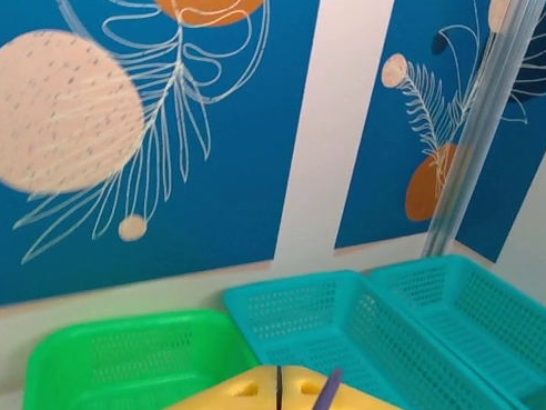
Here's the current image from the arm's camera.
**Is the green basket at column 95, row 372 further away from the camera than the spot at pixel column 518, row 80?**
no

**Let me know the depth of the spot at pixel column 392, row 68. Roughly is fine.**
66 cm

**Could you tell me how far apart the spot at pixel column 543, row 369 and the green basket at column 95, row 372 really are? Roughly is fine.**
71 cm

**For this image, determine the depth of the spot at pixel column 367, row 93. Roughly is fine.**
66 cm

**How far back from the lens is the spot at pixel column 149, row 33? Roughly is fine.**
47 cm

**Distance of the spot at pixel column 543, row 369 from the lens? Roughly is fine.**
72 cm

